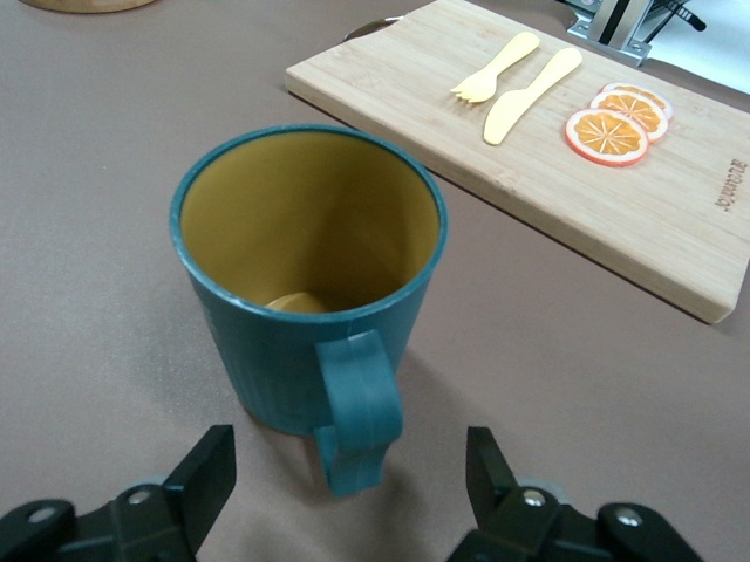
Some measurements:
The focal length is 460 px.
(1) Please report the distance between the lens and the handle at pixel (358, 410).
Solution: 4 in
